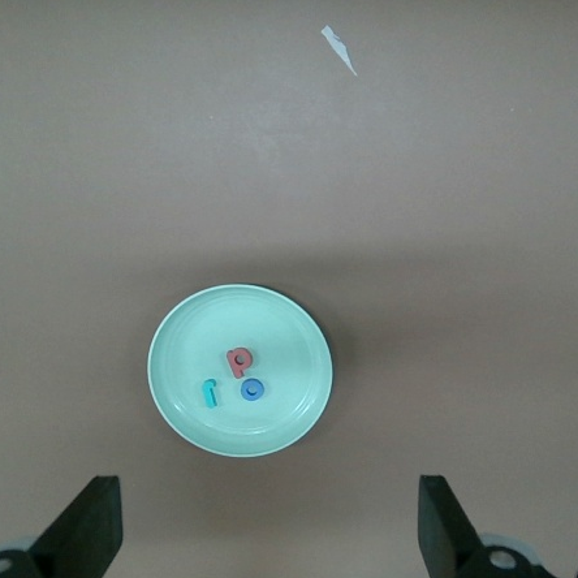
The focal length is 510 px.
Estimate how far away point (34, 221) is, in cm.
52.7
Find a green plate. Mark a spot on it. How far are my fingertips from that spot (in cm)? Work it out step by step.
Where the fingertips would meet: pixel (271, 486), depth ≈ 16.4 cm
Green plate: pixel (225, 421), depth ≈ 57.1 cm
Ahead = object depth - fingertip depth = 57.1 - 16.4 = 40.7 cm
Right of the fingertips ≈ -7.7 cm
Down from the fingertips ≈ 7.9 cm
Total distance = √(ahead² + right² + down²) = √(40.7² + (-7.7)² + 7.9²) = 42.2 cm
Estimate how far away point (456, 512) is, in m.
0.126
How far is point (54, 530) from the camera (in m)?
0.118
